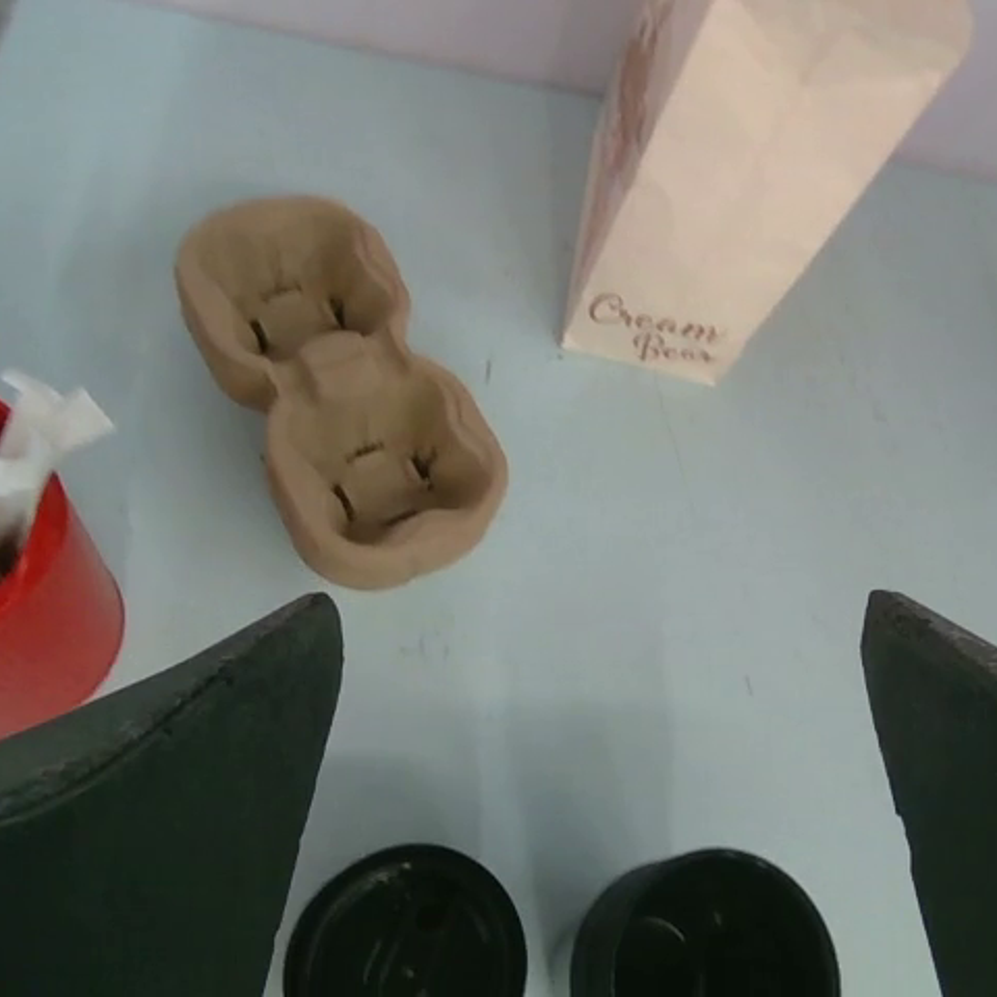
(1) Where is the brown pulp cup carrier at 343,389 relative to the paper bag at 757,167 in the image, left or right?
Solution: Left.
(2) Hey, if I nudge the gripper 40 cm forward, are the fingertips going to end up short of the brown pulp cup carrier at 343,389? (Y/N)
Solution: N.
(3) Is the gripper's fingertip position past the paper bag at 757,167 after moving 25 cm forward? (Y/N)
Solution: N.
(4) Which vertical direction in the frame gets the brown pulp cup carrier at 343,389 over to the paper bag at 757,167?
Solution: Up.
